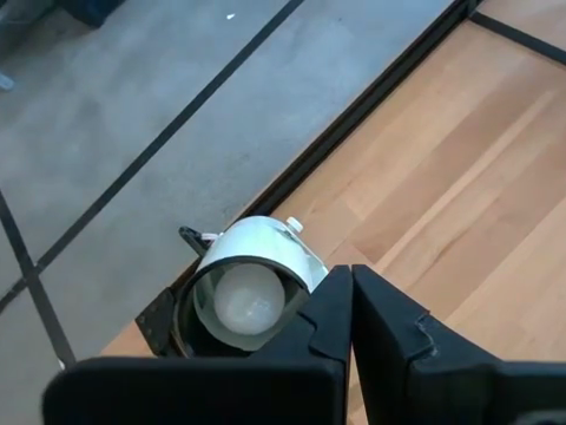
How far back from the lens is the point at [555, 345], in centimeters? approximately 33.3 centimeters
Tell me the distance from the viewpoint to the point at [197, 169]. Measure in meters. approximately 1.717 meters
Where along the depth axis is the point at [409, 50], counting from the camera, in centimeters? approximately 48.7 centimeters
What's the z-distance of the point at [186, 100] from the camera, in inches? approximately 75.0 inches
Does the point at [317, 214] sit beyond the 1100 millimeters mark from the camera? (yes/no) no
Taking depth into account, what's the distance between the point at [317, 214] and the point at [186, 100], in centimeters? approximately 161.0 centimeters
